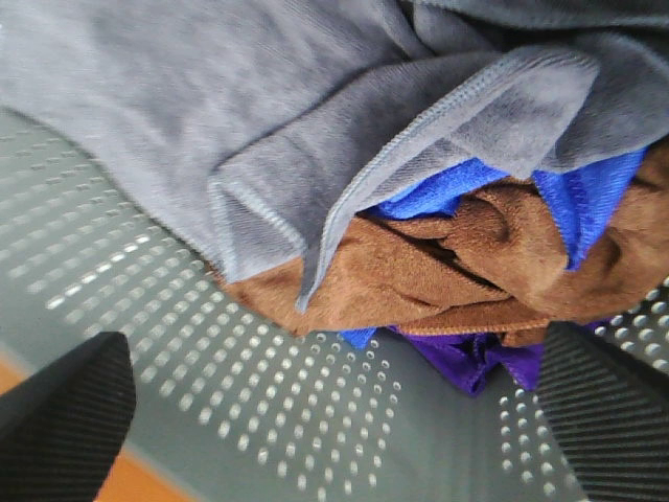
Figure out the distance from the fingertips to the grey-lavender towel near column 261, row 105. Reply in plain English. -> From the fingertips, the distance to the grey-lavender towel near column 261, row 105 comes to 16.5 centimeters.
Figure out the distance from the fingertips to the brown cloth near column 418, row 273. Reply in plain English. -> From the fingertips, the distance to the brown cloth near column 418, row 273 comes to 15.7 centimeters.
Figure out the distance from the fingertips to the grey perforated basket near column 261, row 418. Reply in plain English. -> From the fingertips, the distance to the grey perforated basket near column 261, row 418 comes to 15.0 centimeters.
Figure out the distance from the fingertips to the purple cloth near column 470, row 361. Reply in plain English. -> From the fingertips, the distance to the purple cloth near column 470, row 361 comes to 20.7 centimeters.
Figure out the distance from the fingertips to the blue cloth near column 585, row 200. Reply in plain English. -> From the fingertips, the distance to the blue cloth near column 585, row 200 comes to 14.4 centimeters.
